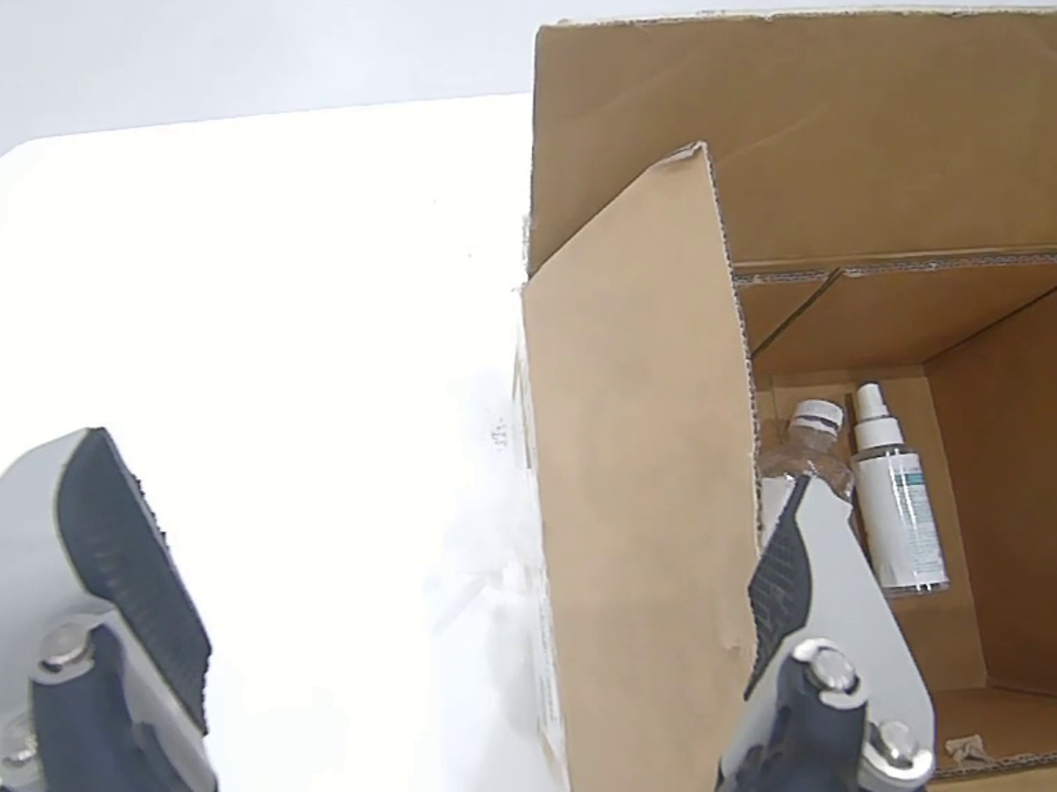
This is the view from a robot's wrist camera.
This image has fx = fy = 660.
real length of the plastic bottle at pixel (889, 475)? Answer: Around 13.7 centimeters long.
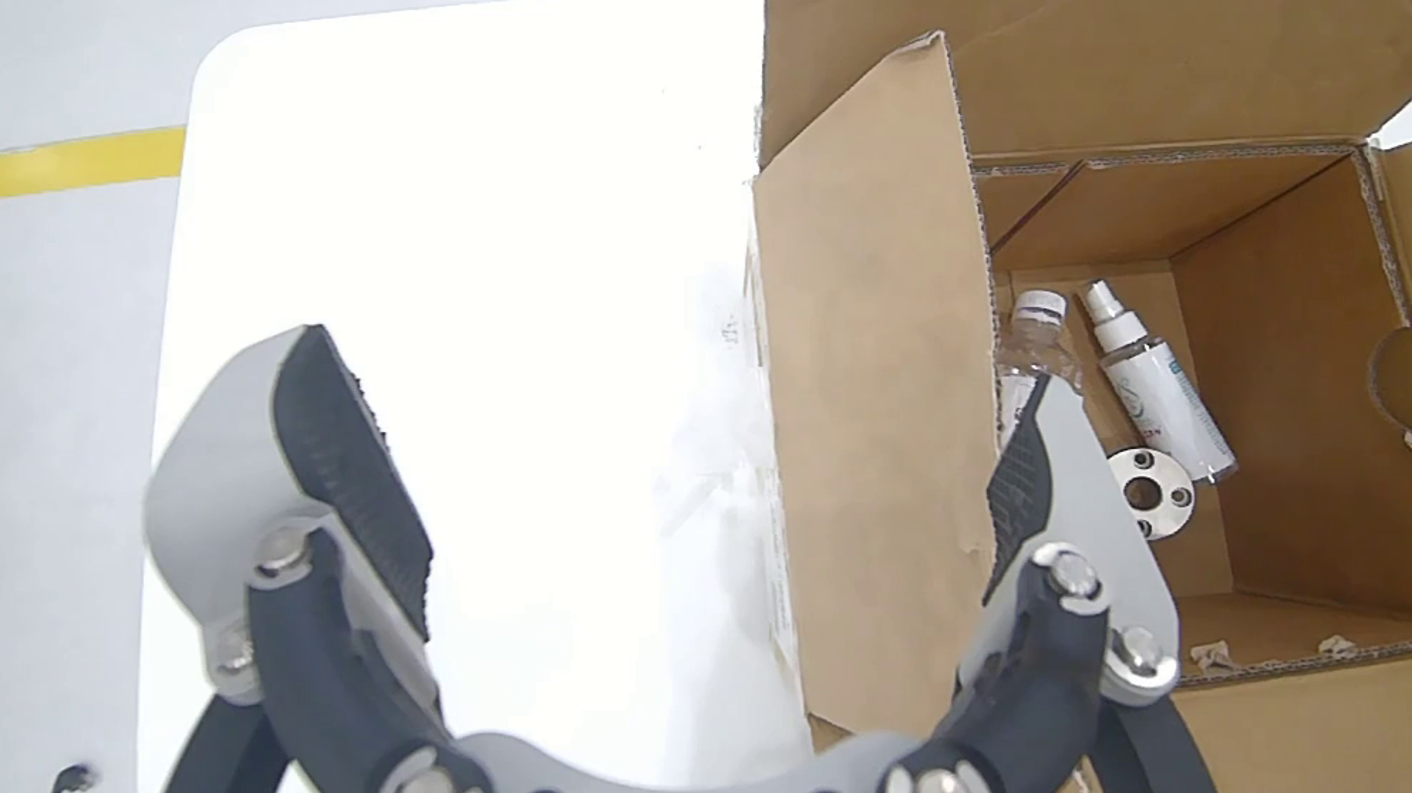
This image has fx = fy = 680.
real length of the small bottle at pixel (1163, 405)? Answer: Around 13.9 centimeters long.
